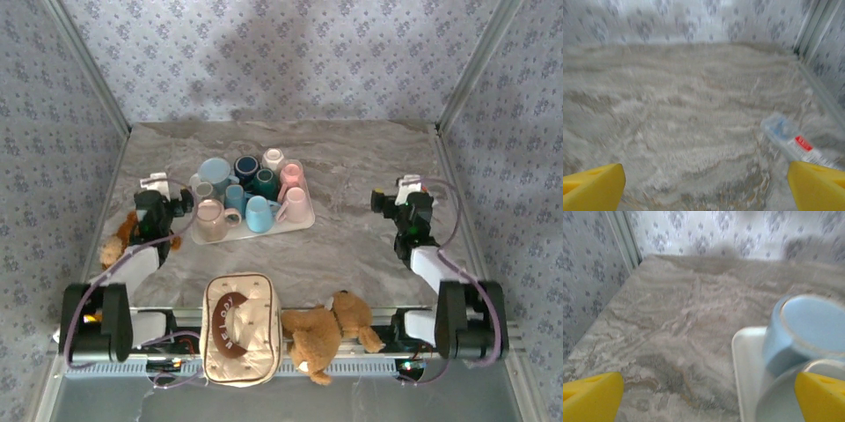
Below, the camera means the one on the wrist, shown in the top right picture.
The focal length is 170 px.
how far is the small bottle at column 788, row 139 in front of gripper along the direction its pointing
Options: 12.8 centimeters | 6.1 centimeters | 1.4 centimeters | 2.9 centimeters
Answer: 12.8 centimeters
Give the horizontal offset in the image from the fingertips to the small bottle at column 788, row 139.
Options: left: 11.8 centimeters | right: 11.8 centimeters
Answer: right: 11.8 centimeters
